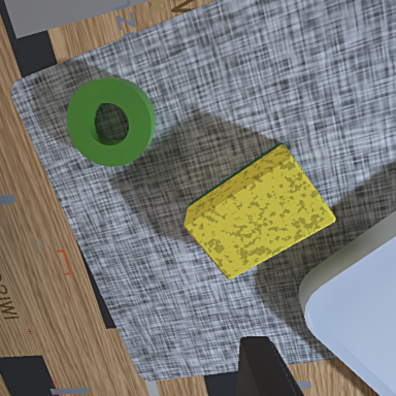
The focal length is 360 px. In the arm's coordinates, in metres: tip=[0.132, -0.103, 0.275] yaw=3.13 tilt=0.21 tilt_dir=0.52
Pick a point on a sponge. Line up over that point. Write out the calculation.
Sponge: pixel (257, 213)
Going straight down, the gripper lands at: (190, 150)
Error right in the image ≈ 0.052 m
Error up in the image ≈ -0.032 m
Image right, in the arm's axes = (cos(yaw), sin(yaw)) = (cos(3.13), sin(3.13)) = (-1.000, 0.012)
Image up, in the arm's axes = (-sin(yaw), cos(yaw)) = (-0.012, -1.000)
Move = error right · image right + error up · image up = 0.052 · (-1.000, 0.012) + (-0.032) · (-0.012, -1.000) = (-0.052, 0.033) m
New position = tip + move = (0.132, -0.103) + (-0.052, 0.033) = (0.080, -0.070) m
Distance to move = √((-0.052)² + 0.033²) = 0.062 m
Lined up already (within 0.02 m)? 0.062 ≥ 0.02, so no
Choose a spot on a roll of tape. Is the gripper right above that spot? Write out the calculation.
Roll of tape: pixel (89, 128)
Going straight down, the gripper lands at: (190, 150)
Error right in the image ≈ -0.075 m
Error up in the image ≈ 0.018 m
Image right, in the arm's axes = (cos(yaw), sin(yaw)) = (cos(3.13), sin(3.13)) = (-1.000, 0.012)
Image up, in the arm's axes = (-sin(yaw), cos(yaw)) = (-0.012, -1.000)
Move = error right · image right + error up · image up = -0.075 · (-1.000, 0.012) + 0.018 · (-0.012, -1.000) = (0.075, -0.019) m
New position = tip + move = (0.132, -0.103) + (0.075, -0.019) = (0.207, -0.122) m
Distance to move = √(0.075² + (-0.019)²) = 0.077 m
Lined up (within 0.02 m)? 0.077 ≥ 0.02, so no
